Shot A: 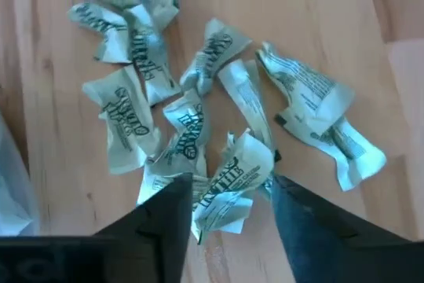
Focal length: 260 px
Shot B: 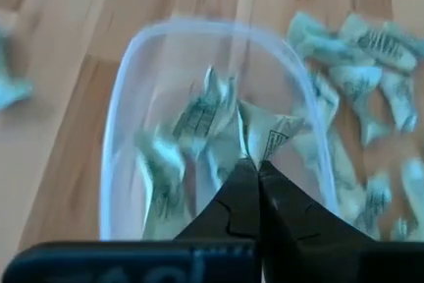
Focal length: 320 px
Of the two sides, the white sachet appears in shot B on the right.
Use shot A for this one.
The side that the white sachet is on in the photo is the left.
